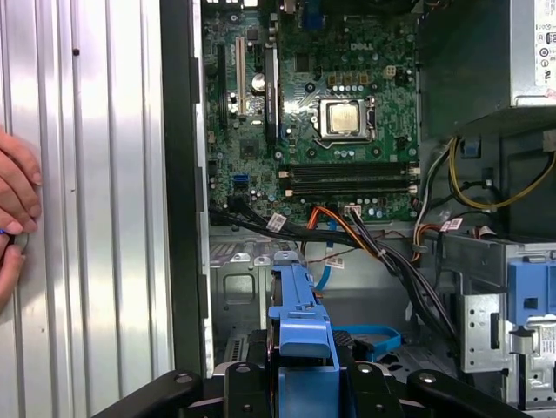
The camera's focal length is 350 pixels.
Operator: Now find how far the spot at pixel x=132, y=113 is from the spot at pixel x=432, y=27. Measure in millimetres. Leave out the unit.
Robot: 356
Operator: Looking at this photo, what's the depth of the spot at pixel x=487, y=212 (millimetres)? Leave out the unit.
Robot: 407
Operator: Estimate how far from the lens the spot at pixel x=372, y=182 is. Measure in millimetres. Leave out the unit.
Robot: 400
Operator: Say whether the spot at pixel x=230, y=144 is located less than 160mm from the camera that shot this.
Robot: no
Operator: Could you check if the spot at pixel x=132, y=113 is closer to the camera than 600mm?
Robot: yes
